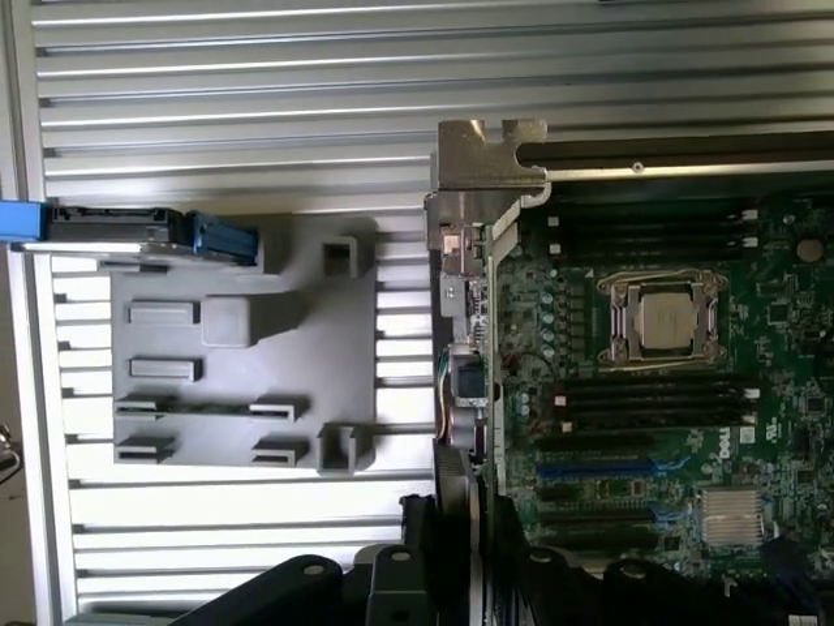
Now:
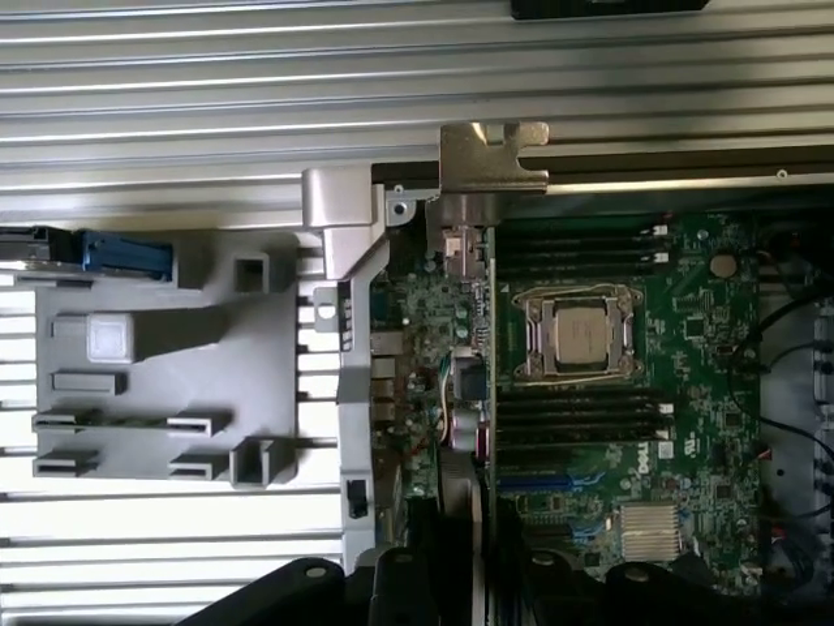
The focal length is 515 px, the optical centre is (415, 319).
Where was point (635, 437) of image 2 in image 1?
[718, 422]
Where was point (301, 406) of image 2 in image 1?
[379, 392]
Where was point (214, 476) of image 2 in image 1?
[296, 463]
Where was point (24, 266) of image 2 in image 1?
[136, 249]
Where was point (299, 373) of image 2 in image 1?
[377, 359]
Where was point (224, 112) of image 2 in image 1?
[303, 95]
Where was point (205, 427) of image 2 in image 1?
[287, 413]
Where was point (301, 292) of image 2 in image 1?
[380, 277]
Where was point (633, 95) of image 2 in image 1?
[718, 78]
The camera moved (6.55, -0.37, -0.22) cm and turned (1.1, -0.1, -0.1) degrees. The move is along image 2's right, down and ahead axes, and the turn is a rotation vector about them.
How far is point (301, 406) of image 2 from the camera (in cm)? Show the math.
Same point in image 1: (379, 392)
Lens distortion: small
Without the rotation = (379, 392) rotated by (-1.1, 0.1, 0.1) degrees = (380, 402)
Disparity in x = 380 − 301 = 79 px
Pixels from centre = 380 − 415 = -35 px
Depth = (focal length × move right − pixels from centre × move ahead) / disparity = (515 × 6.55 − (-35) × (-0.22)) / 79 = (3373.25 − 7.7) / 79 = 3365.55 / 79 = 42.6 cm
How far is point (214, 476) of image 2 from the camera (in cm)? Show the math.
Same point in image 1: (296, 463)
Lens distortion: small
Without the rotation = (296, 463) rotated by (-1.1, 0.1, 0.1) degrees = (296, 473)
Disparity in x = 296 − 214 = 82 px
Pixels from centre = 296 − 415 = -119 px
Depth = (focal length × move right − pixels from centre × move ahead) / disparity = (515 × 6.55 − (-119) × (-0.22)) / 82 = (3373.25 − 26.18) / 82 = 3347.07 / 82 = 40.8 cm
